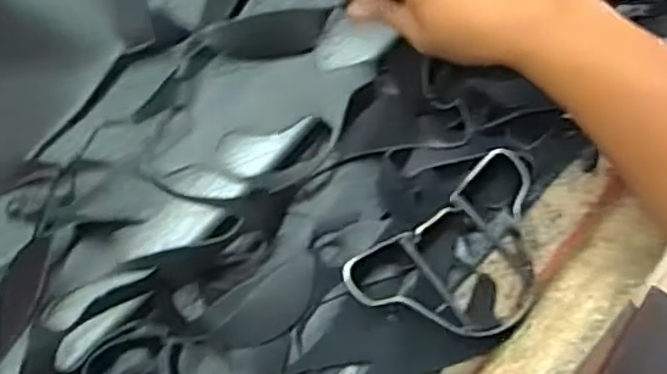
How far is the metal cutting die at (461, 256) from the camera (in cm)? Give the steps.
Endpoints: (341, 272), (534, 272)
Physical span ≈ 12.3 cm
Apparent span = 534 − 341 = 193 px
Focal length ≈ 700 px
Depth = focal length × physical span ÷ apparent span = 700 × 12.3 ÷ 193 = 44.6 cm
